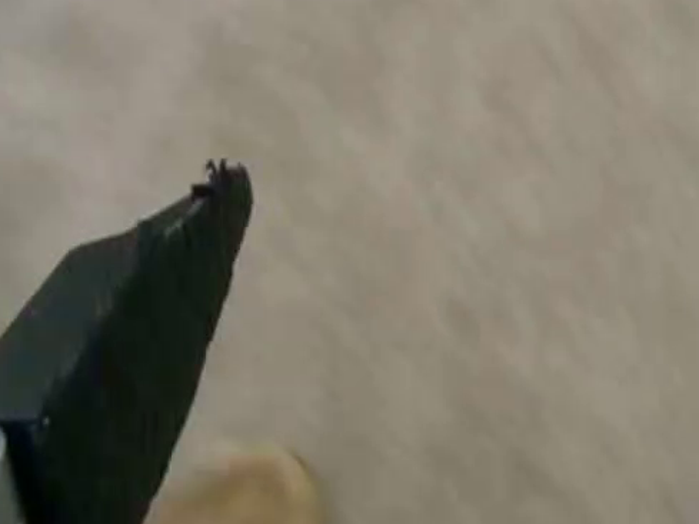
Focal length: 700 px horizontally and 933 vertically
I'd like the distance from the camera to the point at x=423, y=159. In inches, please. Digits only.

18

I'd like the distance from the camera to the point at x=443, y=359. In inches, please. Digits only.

15

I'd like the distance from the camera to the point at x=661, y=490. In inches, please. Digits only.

13

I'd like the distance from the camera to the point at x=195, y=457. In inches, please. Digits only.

15

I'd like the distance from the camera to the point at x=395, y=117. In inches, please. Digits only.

19

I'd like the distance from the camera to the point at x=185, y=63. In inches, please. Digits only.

21

